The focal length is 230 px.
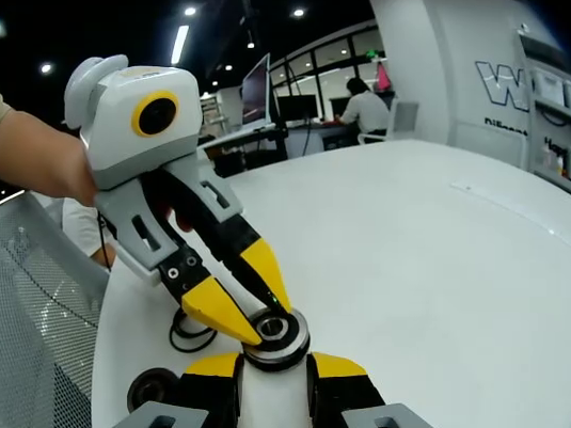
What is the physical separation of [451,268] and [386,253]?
2.67 inches

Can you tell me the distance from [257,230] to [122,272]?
19.5 centimetres

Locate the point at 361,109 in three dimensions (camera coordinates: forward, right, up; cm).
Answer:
(174.6, 66.0, 92.9)

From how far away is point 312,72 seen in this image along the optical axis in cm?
333.2

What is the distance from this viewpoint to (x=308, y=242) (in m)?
0.237

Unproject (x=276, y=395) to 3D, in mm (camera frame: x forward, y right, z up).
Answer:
(94, -4, -99)

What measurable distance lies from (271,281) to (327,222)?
0.520 ft

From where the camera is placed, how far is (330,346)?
0.121 meters

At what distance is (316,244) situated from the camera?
0.230m

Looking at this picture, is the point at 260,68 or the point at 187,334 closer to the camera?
the point at 187,334

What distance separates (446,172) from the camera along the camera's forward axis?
0.423 meters

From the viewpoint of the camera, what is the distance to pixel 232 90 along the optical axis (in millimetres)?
3876

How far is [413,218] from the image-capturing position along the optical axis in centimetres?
25.4

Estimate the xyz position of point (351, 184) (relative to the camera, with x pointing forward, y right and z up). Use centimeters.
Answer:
(39.5, 12.0, 5.6)

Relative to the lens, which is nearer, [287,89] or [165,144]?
[165,144]

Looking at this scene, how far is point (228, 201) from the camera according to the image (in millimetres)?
142

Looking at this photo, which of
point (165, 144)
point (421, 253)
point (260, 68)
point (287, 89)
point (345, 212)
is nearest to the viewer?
point (165, 144)

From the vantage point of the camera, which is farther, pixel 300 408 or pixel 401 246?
pixel 401 246

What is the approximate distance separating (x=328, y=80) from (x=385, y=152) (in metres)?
3.282

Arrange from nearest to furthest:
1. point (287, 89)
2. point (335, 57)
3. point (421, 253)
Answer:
point (421, 253)
point (335, 57)
point (287, 89)

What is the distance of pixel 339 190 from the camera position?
0.371 m

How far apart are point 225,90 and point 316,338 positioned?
461.2 cm

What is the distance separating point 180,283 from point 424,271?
0.615ft
